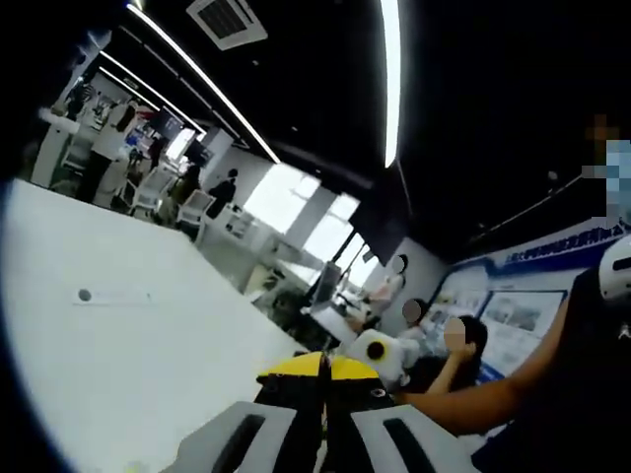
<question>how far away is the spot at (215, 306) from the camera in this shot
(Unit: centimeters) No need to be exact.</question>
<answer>Roughly 63 cm from the viewpoint.</answer>
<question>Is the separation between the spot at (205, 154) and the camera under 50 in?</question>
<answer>No.</answer>
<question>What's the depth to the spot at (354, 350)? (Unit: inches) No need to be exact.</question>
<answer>Somewhere near 10 in.</answer>
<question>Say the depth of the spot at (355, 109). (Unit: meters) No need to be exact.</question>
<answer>Around 2.18 m.</answer>
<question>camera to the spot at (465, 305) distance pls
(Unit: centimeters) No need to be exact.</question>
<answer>Around 220 cm.</answer>
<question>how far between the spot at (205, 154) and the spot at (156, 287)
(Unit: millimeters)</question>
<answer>Around 3043 mm, point to point.</answer>
